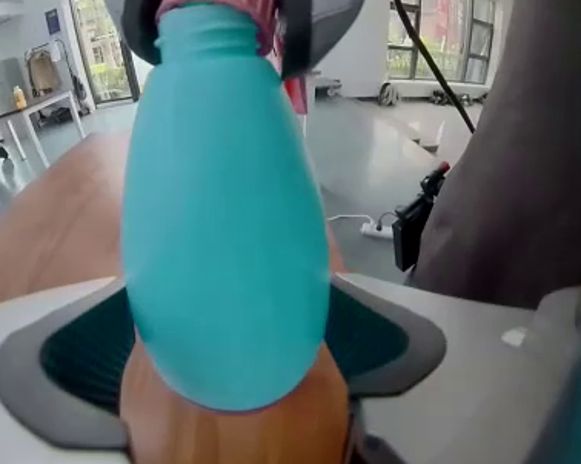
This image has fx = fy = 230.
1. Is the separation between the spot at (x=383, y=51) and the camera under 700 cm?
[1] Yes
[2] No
1
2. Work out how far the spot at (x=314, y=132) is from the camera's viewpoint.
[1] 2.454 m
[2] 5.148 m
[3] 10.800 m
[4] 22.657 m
1
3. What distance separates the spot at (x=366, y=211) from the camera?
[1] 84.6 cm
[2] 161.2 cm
2
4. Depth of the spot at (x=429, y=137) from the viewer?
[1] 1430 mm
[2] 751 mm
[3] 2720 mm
3
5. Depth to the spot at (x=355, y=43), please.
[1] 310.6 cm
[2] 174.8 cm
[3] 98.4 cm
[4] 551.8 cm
1
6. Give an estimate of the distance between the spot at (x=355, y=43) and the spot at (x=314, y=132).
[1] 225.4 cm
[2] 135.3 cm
1
